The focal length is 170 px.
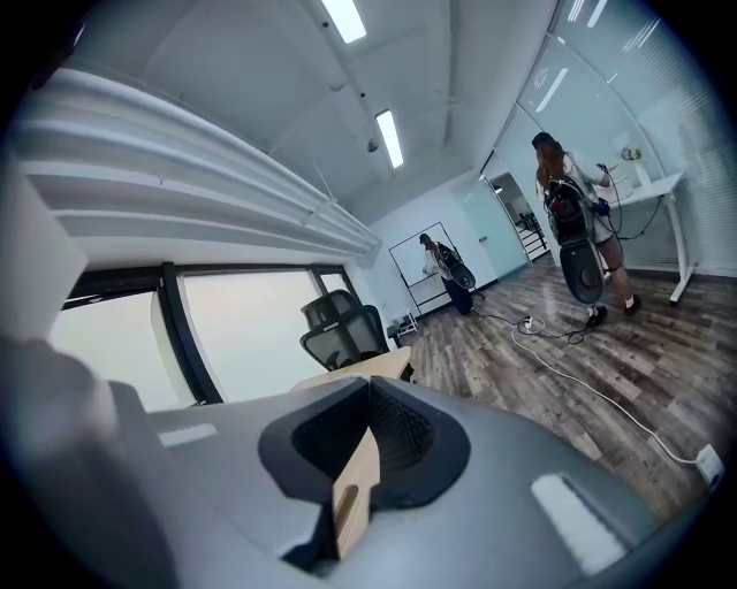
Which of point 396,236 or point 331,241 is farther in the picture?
point 396,236

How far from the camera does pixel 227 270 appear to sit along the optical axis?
1136 mm

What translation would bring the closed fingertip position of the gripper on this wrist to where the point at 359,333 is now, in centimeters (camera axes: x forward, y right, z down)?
(86.5, -5.6, 18.5)

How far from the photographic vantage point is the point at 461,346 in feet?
5.962

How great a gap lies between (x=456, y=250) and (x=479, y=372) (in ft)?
8.100

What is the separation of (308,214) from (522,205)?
4282 millimetres

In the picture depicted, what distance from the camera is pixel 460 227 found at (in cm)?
313.9

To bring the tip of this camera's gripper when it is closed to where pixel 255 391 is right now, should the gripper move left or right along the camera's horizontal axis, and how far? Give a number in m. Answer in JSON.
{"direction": "left", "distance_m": 0.776}

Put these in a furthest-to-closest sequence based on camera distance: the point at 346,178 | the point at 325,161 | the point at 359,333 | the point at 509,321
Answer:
the point at 346,178 > the point at 325,161 > the point at 509,321 > the point at 359,333

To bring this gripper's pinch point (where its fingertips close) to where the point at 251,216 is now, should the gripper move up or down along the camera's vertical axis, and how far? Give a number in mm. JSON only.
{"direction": "up", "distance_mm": 643}

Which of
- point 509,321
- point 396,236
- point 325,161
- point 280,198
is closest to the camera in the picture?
point 280,198

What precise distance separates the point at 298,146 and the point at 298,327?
223.7cm

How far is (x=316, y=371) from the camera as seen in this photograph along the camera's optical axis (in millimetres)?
1538

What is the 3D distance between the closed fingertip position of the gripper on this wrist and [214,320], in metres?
1.346

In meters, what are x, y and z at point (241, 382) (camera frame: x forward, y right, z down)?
(0.903, -0.847, 0.597)

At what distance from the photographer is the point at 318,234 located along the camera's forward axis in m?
2.007

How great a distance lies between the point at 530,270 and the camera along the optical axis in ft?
8.900

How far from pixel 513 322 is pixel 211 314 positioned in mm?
2789

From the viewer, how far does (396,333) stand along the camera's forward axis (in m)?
1.265

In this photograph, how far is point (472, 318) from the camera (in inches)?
93.62

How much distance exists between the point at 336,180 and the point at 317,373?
3.044 m

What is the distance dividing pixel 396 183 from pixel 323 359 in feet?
12.095

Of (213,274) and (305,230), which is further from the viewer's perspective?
(305,230)

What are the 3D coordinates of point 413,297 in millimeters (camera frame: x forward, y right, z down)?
(3444, 869, 121)

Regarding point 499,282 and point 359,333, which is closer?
point 359,333

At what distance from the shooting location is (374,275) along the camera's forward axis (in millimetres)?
3627

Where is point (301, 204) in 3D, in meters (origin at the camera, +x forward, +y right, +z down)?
(1.366, -0.609, -0.763)
